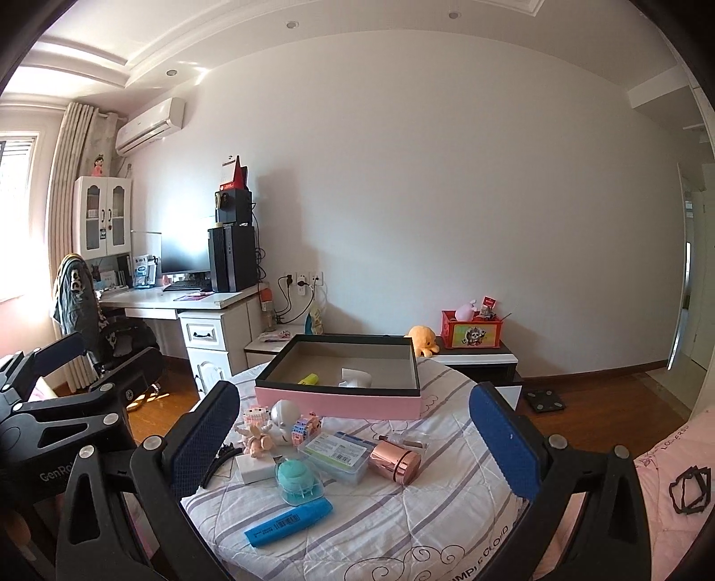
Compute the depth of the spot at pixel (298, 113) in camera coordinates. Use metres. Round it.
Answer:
Approx. 1.5 metres
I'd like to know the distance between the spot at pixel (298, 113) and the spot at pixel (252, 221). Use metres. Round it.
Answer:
Approx. 0.8 metres
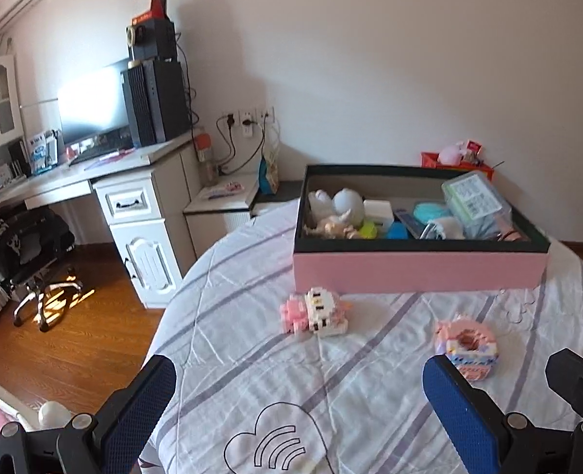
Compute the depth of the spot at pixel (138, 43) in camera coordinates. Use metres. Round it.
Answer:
Approx. 0.9 metres
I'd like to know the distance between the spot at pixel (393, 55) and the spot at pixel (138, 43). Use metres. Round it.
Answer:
Approx. 1.1 metres
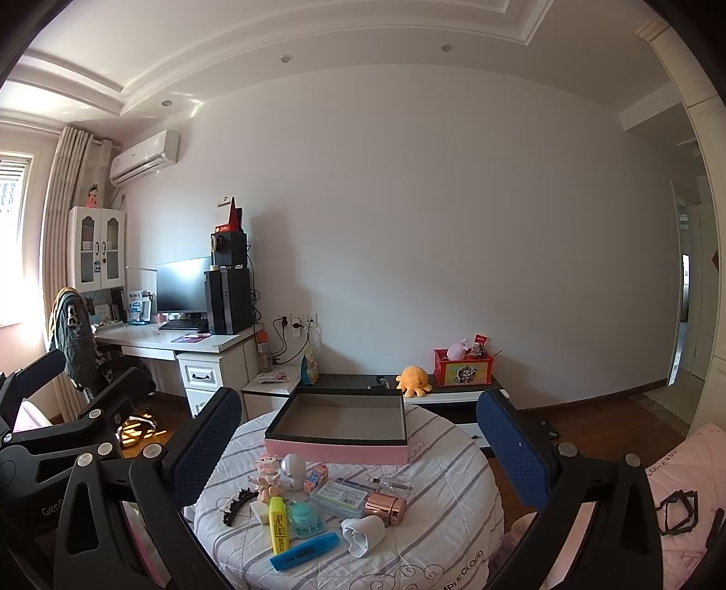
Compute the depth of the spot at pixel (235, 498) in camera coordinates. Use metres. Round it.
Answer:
Approx. 0.3 metres
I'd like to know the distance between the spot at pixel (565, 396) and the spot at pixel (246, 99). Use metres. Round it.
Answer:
Approx. 3.3 metres
